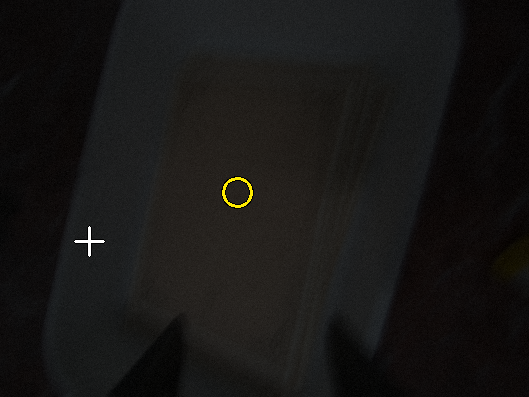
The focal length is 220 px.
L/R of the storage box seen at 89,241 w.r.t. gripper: left
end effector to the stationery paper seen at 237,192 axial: 14 cm
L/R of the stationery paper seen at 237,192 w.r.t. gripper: left
